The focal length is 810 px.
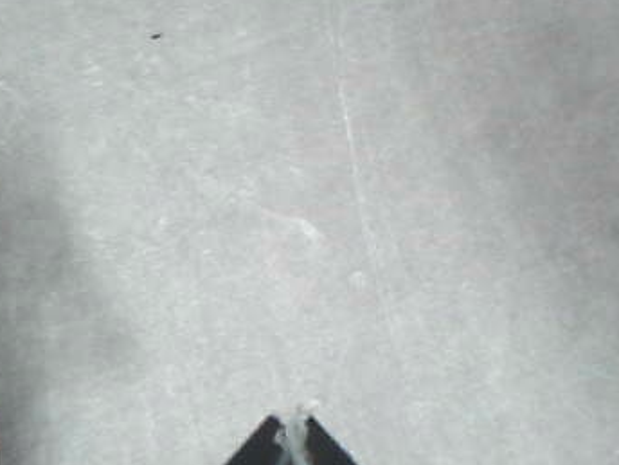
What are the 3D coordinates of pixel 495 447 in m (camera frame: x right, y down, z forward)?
(0.085, 0.099, 0.368)

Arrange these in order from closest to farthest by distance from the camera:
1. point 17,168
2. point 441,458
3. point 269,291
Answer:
1. point 441,458
2. point 269,291
3. point 17,168

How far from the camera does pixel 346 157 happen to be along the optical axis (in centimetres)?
41.4

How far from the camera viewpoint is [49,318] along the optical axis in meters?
0.402

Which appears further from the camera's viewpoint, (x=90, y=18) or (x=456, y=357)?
(x=90, y=18)

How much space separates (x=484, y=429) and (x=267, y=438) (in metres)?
0.276

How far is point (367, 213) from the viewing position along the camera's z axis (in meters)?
0.404

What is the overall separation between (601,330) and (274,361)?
15.5cm

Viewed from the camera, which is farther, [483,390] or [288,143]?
[288,143]

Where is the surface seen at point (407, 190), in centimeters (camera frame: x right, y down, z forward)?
(4.9, -2.1, 40.6)

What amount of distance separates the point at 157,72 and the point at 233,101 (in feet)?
0.147

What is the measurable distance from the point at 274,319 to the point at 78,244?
109 mm

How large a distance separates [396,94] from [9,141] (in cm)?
20.5

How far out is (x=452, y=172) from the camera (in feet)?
1.335

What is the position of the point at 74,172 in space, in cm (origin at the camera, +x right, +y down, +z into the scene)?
(-12.2, -3.1, 42.4)

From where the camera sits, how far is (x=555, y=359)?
0.377 meters

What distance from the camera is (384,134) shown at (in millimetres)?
415

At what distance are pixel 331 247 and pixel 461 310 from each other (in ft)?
0.229

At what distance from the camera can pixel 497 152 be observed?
0.408 m

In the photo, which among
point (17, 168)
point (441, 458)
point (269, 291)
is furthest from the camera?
point (17, 168)

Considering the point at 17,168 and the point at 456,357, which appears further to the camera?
the point at 17,168

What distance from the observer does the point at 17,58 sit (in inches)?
17.54

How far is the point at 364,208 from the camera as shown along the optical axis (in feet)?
1.329
